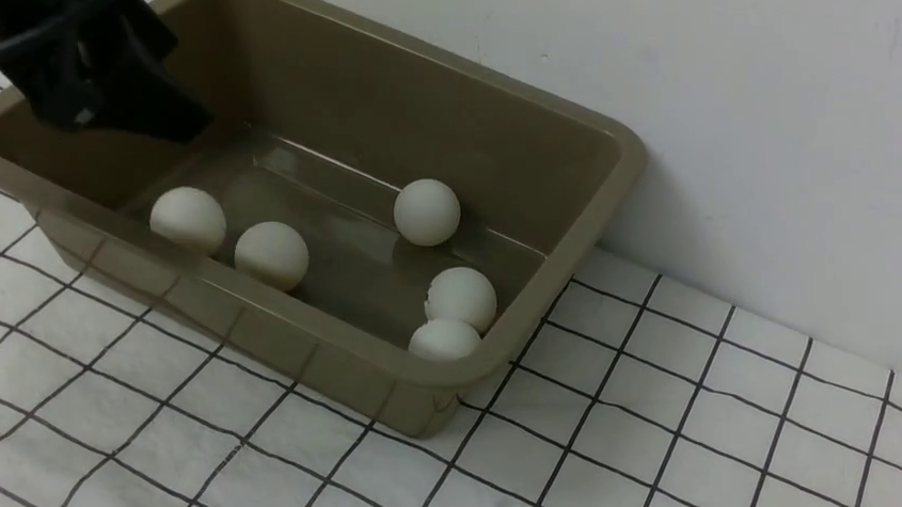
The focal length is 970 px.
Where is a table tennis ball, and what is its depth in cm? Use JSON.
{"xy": [427, 215], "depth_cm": 57.0}
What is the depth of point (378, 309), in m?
0.551
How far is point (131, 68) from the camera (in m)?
0.396
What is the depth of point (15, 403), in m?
0.479
